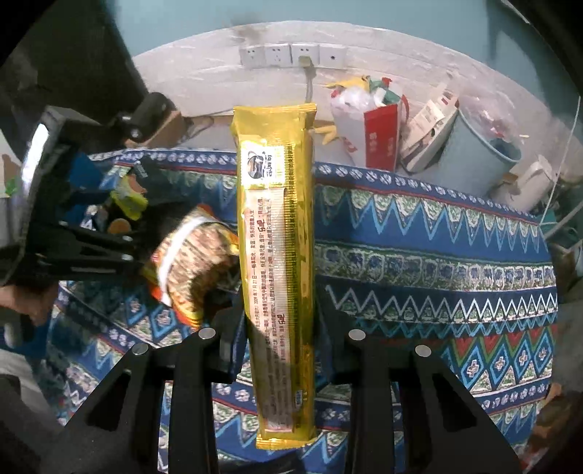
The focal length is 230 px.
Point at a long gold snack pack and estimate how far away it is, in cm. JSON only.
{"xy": [274, 140], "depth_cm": 9.2}
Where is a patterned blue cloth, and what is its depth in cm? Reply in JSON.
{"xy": [448, 270], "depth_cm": 15.5}
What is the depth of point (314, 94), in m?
0.637
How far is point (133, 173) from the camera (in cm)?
19.3
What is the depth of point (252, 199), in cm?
9.3
